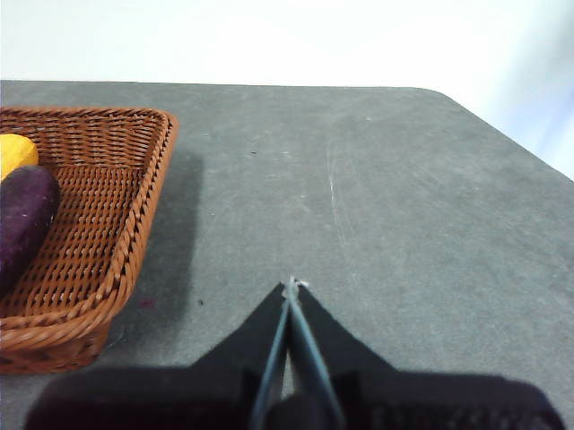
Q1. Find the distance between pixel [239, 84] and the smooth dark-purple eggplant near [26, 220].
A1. 51.9 cm

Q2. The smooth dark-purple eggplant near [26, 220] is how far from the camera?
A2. 27.3 cm

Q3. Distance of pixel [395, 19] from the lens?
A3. 68.3 cm

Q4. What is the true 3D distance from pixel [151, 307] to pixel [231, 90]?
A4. 50.7 cm

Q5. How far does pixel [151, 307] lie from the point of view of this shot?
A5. 28.0 cm

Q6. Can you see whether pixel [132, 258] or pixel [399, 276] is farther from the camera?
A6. pixel [399, 276]

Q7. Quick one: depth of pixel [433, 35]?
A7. 70.8 cm

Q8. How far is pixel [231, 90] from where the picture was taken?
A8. 70.3 cm

